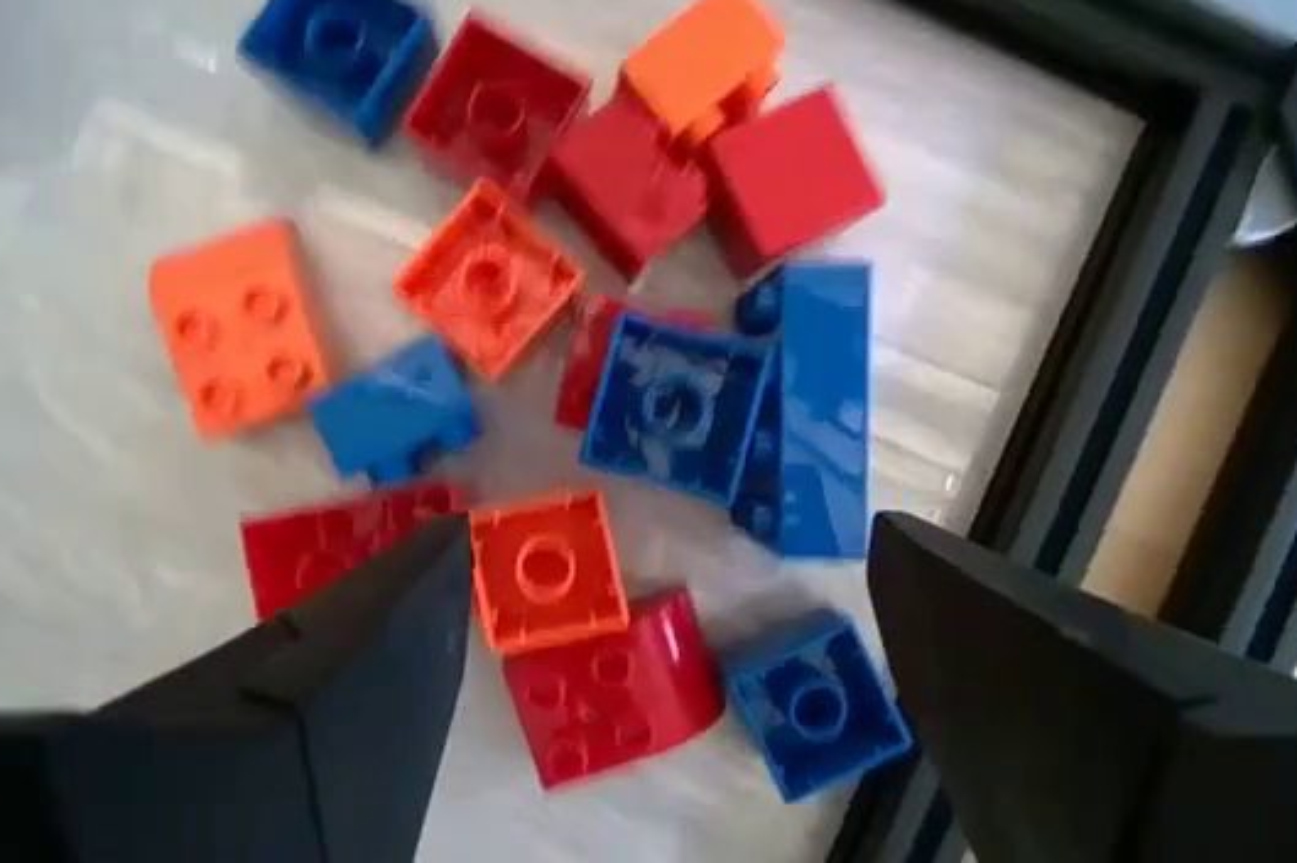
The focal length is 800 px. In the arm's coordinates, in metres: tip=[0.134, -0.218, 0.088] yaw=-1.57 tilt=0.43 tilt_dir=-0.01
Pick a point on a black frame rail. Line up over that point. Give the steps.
Black frame rail: at (1234, 94)
Going straight down, the gripper lands at: (629, 519)
Gap right in the picture ≈ 0.142 m
Gap up in the picture ≈ 0.102 m
Picture right, in the arm's axes = (cos(yaw), sin(yaw)) = (cos(-1.57), sin(-1.57)) = (0.001, -1.000)
Picture up, in the arm's axes = (-sin(yaw), cos(yaw)) = (1.000, 0.001)
Move = gap right × picture right + gap up × picture up = 0.142 × (0.001, -1.000) + 0.102 × (1.000, 0.001) = (0.102, -0.142) m
Target = tip + move = (0.134, -0.218) + (0.102, -0.142) = (0.236, -0.360) m
Distance to move = √(0.102² + (-0.142)²) = 0.175 m
Lined up before the move (within 0.02 m)? 0.175 ≥ 0.02, so no
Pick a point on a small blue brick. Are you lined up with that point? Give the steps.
Small blue brick: at (673, 420)
Going straight down, the gripper lands at: (629, 519)
Gap right in the picture ≈ 0.008 m
Gap up in the picture ≈ 0.023 m
Picture right, in the arm's axes = (cos(yaw), sin(yaw)) = (cos(-1.57), sin(-1.57)) = (0.001, -1.000)
Picture up, in the arm's axes = (-sin(yaw), cos(yaw)) = (1.000, 0.001)
Move = gap right × picture right + gap up × picture up = 0.008 × (0.001, -1.000) + 0.023 × (1.000, 0.001) = (0.023, -0.008) m
Target = tip + move = (0.134, -0.218) + (0.023, -0.008) = (0.157, -0.226) m
Distance to move = √(0.023² + (-0.008)²) = 0.024 m
Lined up (within 0.02 m)? 0.024 ≥ 0.02, so no
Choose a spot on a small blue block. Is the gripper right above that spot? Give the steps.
Small blue block: at (810, 695)
Going straight down, the gripper lands at: (629, 519)
Gap right in the picture ≈ 0.040 m
Gap up in the picture ≈ -0.038 m
Picture right, in the arm's axes = (cos(yaw), sin(yaw)) = (cos(-1.57), sin(-1.57)) = (0.001, -1.000)
Picture up, in the arm's axes = (-sin(yaw), cos(yaw)) = (1.000, 0.001)
Move = gap right × picture right + gap up × picture up = 0.040 × (0.001, -1.000) + (-0.038) × (1.000, 0.001) = (-0.038, -0.040) m
Target = tip + move = (0.134, -0.218) + (-0.038, -0.040) = (0.096, -0.258) m
Distance to move = √((-0.038)² + (-0.040)²) = 0.055 m
Lined up (within 0.02 m)? 0.055 ≥ 0.02, so no
